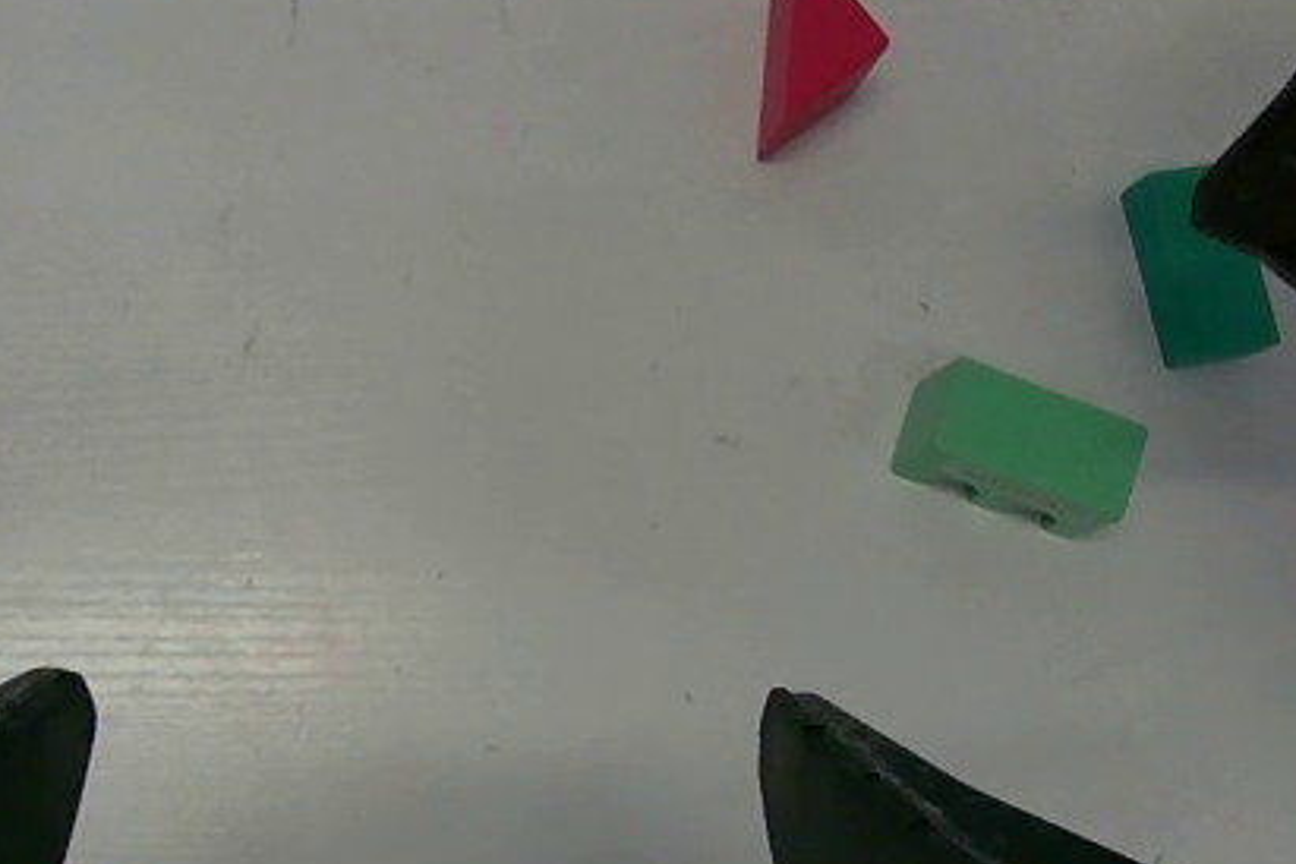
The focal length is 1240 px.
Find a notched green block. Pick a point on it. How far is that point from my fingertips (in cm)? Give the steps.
Where the fingertips would meet: pixel (416, 708), depth: about 14.9 cm
Notched green block: pixel (1029, 449), depth: about 34.4 cm
Ahead = object depth - fingertip depth = 34.4 - 14.9 = 19.5 cm
Right of the fingertips: about 16.3 cm
Down from the fingertips: about -5.0 cm
Total distance = sqrt(ahead^2 + right^2 + down^2) = sqrt(19.5^2 + 16.3^2 + (-5.0)^2) = 25.9 cm
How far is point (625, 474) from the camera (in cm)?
36.4
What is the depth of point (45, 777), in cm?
13.9
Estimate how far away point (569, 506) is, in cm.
36.1
